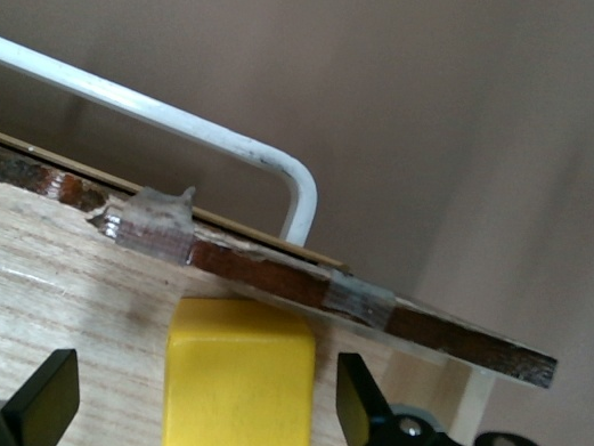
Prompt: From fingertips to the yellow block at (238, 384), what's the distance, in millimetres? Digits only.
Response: 20

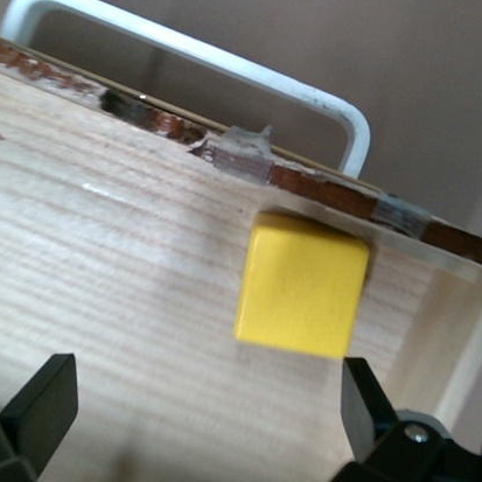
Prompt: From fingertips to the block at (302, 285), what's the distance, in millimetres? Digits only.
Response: 53

